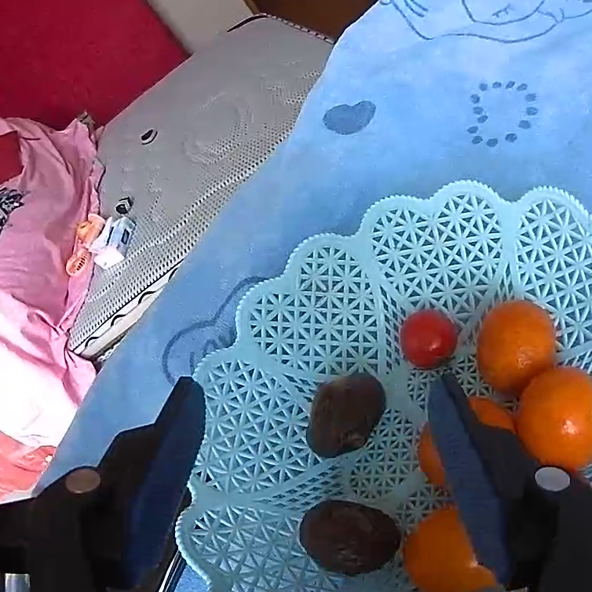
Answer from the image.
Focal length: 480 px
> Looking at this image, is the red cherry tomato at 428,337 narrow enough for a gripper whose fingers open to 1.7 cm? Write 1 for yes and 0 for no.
0
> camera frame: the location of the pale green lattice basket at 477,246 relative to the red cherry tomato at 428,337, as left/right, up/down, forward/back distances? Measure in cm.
2.6 cm to the right / 4.2 cm up / 0.6 cm forward
